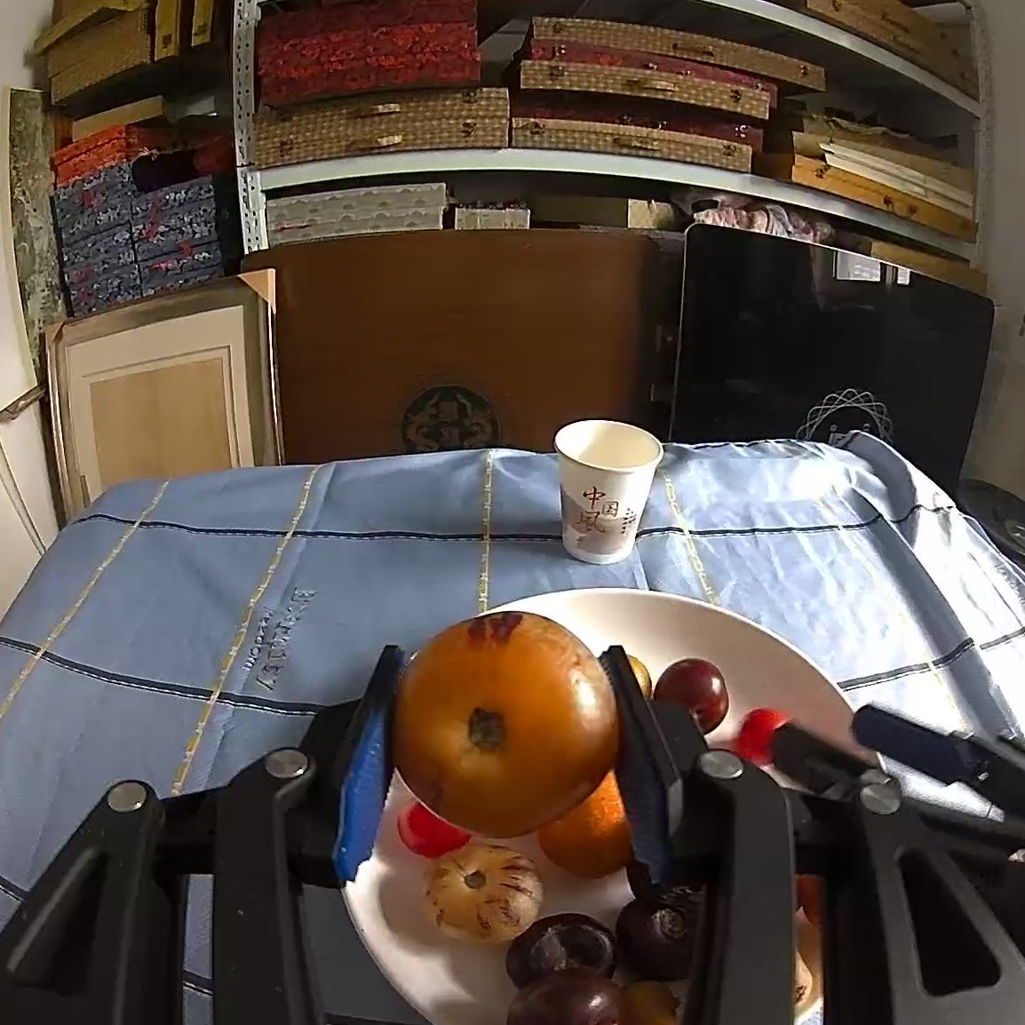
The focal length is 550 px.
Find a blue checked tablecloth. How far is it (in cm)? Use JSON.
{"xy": [199, 616], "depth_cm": 33.5}
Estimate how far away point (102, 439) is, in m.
1.046
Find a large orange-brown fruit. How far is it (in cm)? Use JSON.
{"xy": [504, 735], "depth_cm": 8.9}
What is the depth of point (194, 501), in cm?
44.6
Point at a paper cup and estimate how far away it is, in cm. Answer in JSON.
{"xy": [606, 490], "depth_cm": 34.8}
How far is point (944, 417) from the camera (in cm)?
110.4
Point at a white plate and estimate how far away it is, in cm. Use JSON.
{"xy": [777, 644], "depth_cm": 27.5}
